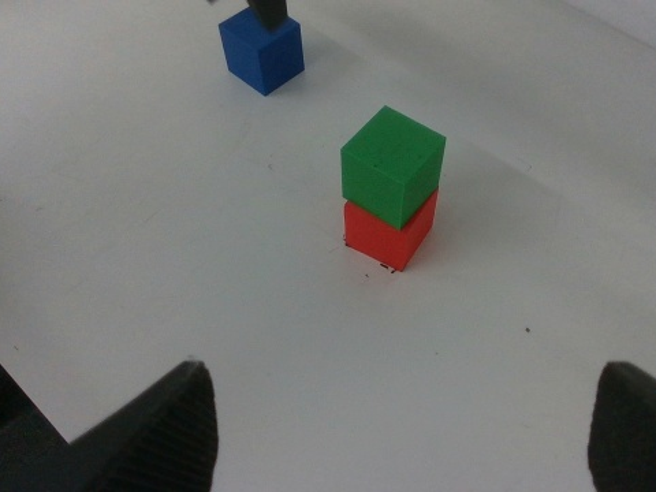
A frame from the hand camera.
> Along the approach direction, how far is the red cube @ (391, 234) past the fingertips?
30.9 centimeters
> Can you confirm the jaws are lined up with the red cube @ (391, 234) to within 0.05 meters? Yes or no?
no
